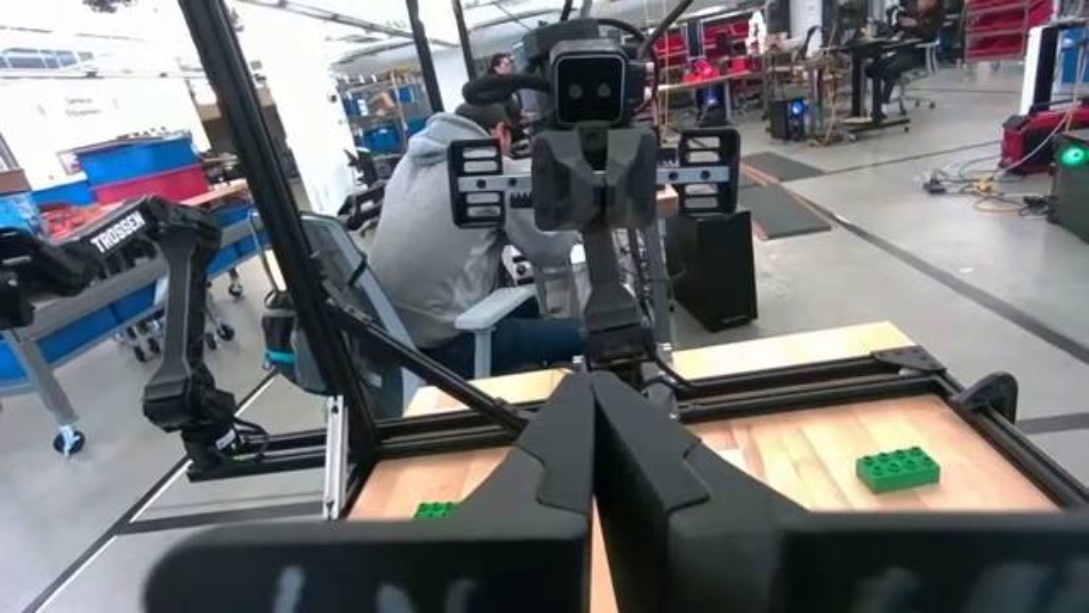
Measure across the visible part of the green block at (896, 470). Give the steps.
True size ~ 7.2 cm
Edges: (859, 477), (937, 463)
Size in pixels = sqrt((937 - 859)**2 + (477 - 463)**2) = 79 px
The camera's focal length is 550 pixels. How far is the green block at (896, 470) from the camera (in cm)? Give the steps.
Distance from the camera = focal length * true size / size in pixels = 550 * 7.2 / 79 = 50.1 cm
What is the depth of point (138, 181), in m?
3.38
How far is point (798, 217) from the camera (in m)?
3.79
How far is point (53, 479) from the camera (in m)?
2.51
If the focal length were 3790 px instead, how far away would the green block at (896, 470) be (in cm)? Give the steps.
Distance from the camera = focal length * true size / size in pixels = 3790 * 7.2 / 79 = 345.4 cm
